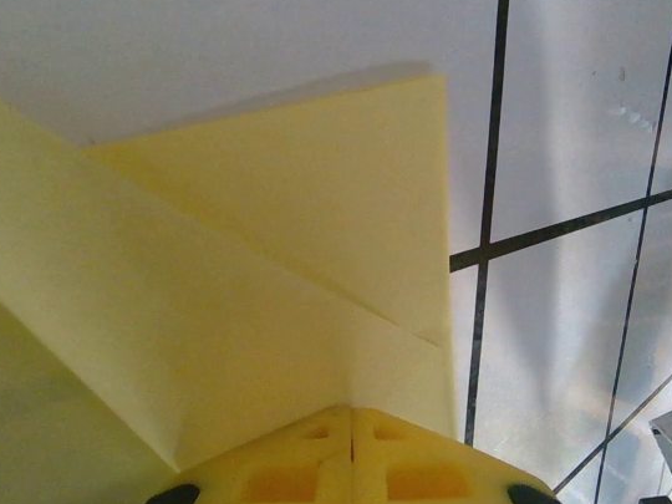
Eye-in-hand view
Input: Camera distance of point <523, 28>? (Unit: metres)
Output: 0.104
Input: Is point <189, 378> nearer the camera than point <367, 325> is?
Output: Yes.
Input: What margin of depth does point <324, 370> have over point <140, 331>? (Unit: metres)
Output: 0.023
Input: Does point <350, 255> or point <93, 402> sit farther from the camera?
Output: point <350, 255>
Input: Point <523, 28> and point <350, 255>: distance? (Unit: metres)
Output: 0.064
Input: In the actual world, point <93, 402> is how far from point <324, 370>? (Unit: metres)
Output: 0.038
